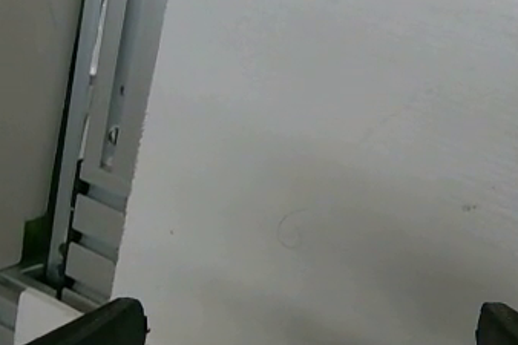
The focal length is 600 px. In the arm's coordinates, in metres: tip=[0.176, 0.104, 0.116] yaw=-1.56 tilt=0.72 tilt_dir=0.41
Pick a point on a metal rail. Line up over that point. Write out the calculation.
Metal rail: at (112, 103)
Going straight down, the gripper lands at: (402, 229)
Offset right in the image ≈ -0.157 m
Offset up in the image ≈ 0.052 m
Image right, in the arm's axes = (cos(yaw), sin(yaw)) = (cos(-1.56), sin(-1.56)) = (0.011, -1.000)
Image up, in the arm's axes = (-sin(yaw), cos(yaw)) = (1.000, 0.011)
Move = offset right · image right + offset up · image up = -0.157 · (0.011, -1.000) + 0.052 · (1.000, 0.011) = (0.050, 0.158) m
New position = tip + move = (0.176, 0.104) + (0.050, 0.158) = (0.226, 0.262) m
Distance to move = √(0.050² + 0.158²) = 0.166 m
Lined up before the move (within 0.02 m)? 0.166 ≥ 0.02, so no
